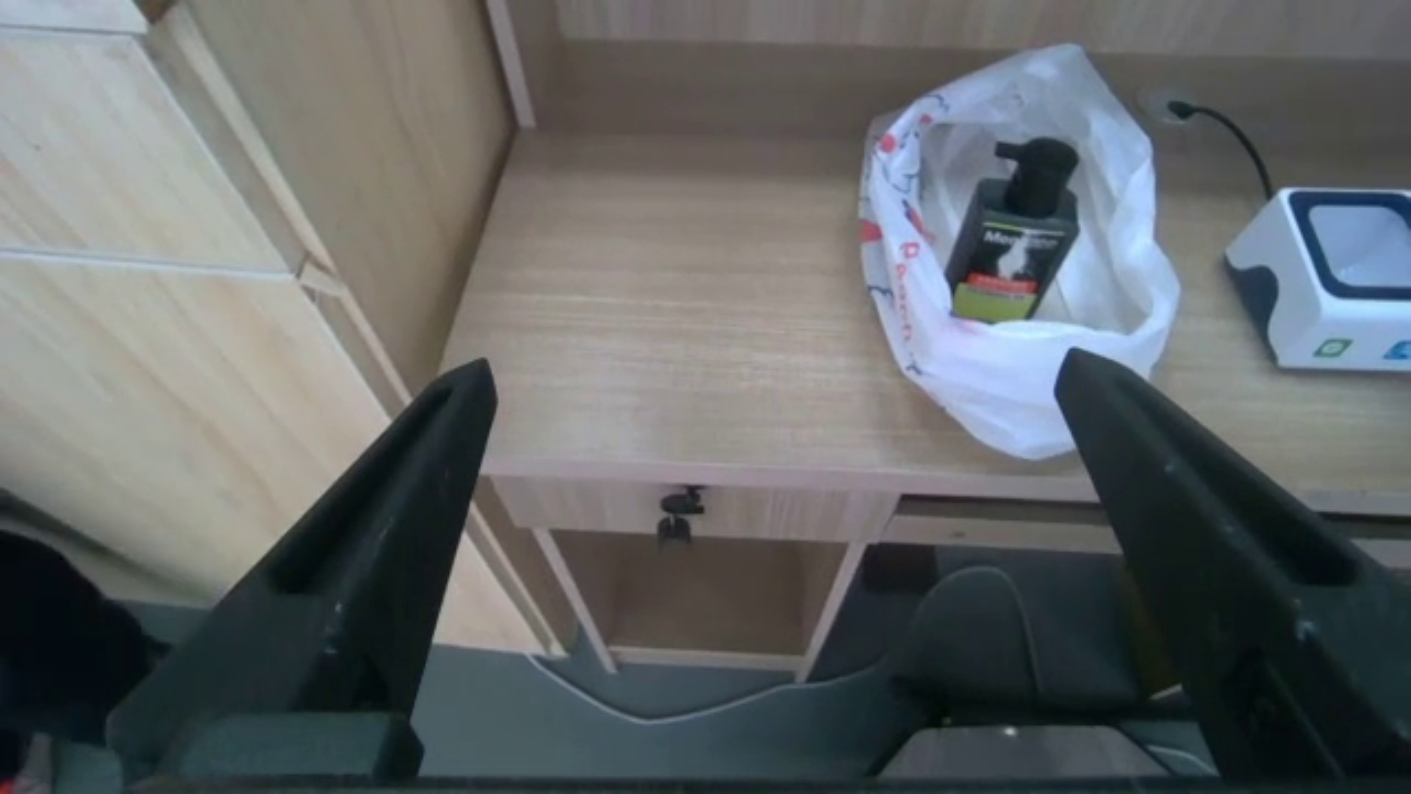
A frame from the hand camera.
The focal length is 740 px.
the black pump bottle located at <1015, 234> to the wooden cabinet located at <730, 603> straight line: 688 millimetres
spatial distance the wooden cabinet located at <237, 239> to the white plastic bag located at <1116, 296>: 522 millimetres
